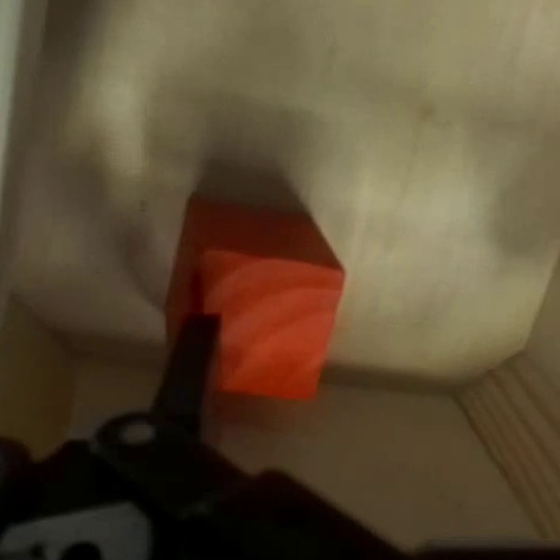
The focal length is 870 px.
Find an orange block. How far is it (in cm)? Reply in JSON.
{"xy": [256, 264], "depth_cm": 16.2}
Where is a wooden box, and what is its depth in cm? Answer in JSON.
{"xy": [502, 36], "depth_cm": 18.7}
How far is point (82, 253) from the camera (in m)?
0.19
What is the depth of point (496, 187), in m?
0.20
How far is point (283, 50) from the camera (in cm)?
18.0
